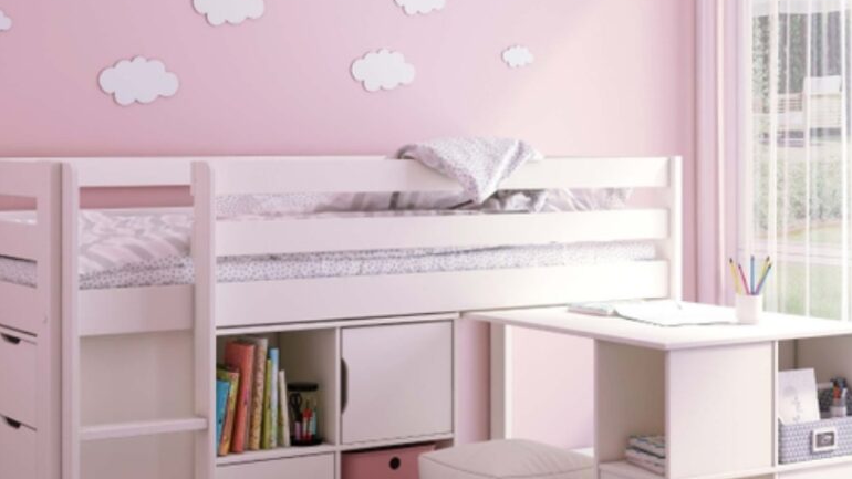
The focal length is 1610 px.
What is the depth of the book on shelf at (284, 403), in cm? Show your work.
Edge pixels: (283, 369), (284, 447)
True size ≈ 18.2 cm
Size in pixels = √((284 − 283)² + (447 − 369)²) = 78 px
Depth = focal length × true size ÷ size in pixels = 1610 × 18.2 ÷ 78 = 375.7 cm
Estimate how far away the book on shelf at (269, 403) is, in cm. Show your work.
Edge pixels: (274, 347), (268, 449)
True size ≈ 23.7 cm
Size in pixels = √((274 − 268)² + (449 − 347)²) = 102 px
Depth = focal length × true size ÷ size in pixels = 1610 × 23.7 ÷ 102 = 374.1 cm
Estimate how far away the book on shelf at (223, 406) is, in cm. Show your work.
Edge pixels: (225, 369), (220, 455)
True size ≈ 19.6 cm
Size in pixels = √((225 − 220)² + (455 − 369)²) = 86 px
Depth = focal length × true size ÷ size in pixels = 1610 × 19.6 ÷ 86 = 366.9 cm
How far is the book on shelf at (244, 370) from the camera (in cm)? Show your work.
Edge pixels: (239, 340), (245, 451)
True size ≈ 25.6 cm
Size in pixels = √((245 − 239)² + (451 − 340)²) = 111 px
Depth = focal length × true size ÷ size in pixels = 1610 × 25.6 ÷ 111 = 371.3 cm
